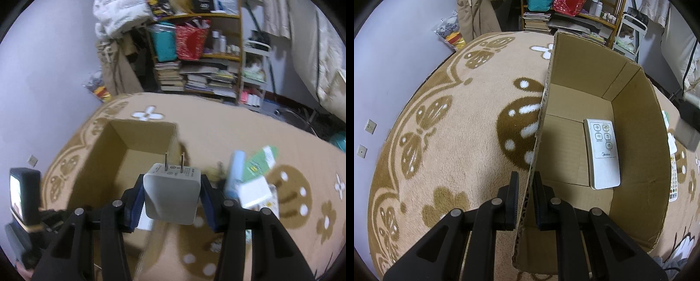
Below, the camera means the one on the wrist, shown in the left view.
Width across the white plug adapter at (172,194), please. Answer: About 4.3 cm, judging by the image.
